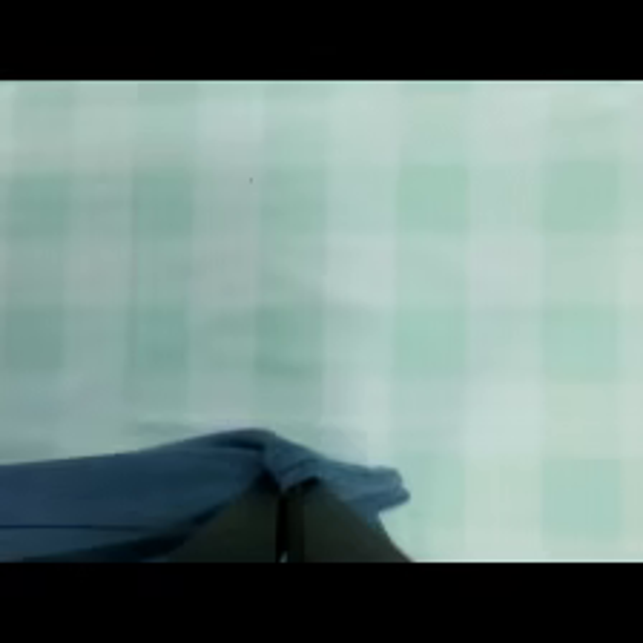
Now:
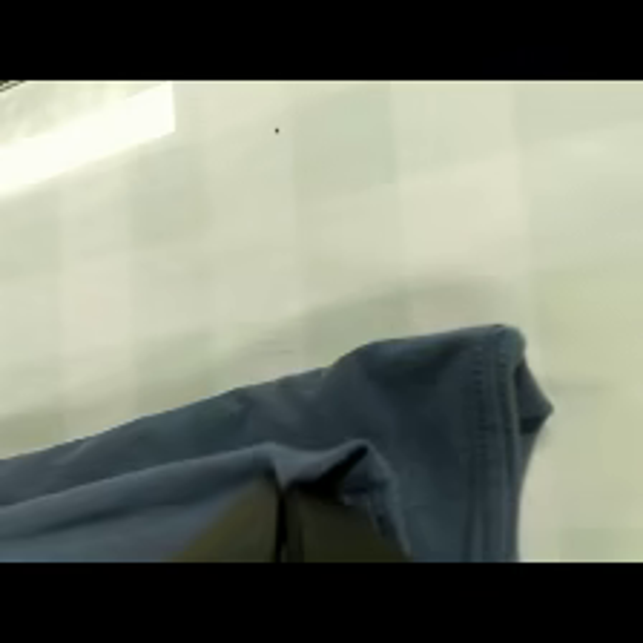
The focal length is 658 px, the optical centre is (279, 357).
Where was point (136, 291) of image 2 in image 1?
[133, 269]
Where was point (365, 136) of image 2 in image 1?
[301, 202]
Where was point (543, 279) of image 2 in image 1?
[389, 302]
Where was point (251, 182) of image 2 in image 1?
[225, 213]
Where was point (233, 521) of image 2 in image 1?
on the gripper
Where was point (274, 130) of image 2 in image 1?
[243, 184]
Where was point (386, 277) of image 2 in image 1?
[305, 287]
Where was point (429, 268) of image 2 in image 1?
[330, 286]
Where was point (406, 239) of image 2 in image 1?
[319, 267]
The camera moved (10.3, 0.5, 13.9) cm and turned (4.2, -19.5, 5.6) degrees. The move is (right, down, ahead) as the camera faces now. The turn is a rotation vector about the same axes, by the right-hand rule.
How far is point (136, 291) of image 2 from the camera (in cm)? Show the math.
Same point in image 1: (133, 269)
Lens distortion: small
With the camera's turn undone = (133, 269) rotated by (-4.2, 19.5, -5.6) degrees = (354, 323)
Parallax in x = 354 - 136 = 218 px
Pixels from centre = 354 - 279 = 75 px
Depth = (focal length * move right - pixels from centre * move ahead) / parallax = (658 * 10.3 - 75 * 13.9) / 218 = (6777.4 - 1042.5) / 218 = 5734.9 / 218 = 26.3 cm
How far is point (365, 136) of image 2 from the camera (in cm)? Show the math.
Same point in image 1: (301, 202)
Lens distortion: small
With the camera's turn undone = (301, 202) rotated by (-4.2, 19.5, -5.6) degrees = (520, 231)
Parallax in x = 520 - 365 = 155 px
Pixels from centre = 520 - 279 = 241 px
Depth = (focal length * move right - pixels from centre * move ahead) / parallax = (658 * 10.3 - 241 * 13.9) / 155 = (6777.4 - 3349.9) / 155 = 3427.5 / 155 = 22.1 cm
